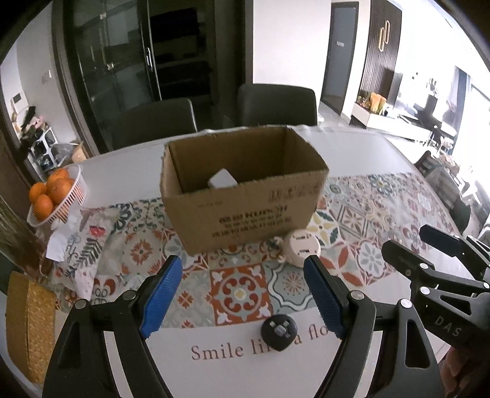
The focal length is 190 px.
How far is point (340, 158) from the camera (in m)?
0.52
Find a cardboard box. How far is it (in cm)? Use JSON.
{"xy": [271, 194], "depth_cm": 24.7}
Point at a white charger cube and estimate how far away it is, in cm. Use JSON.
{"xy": [222, 180], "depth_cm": 35.3}
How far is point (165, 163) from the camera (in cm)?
26.8
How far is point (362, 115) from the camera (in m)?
1.98
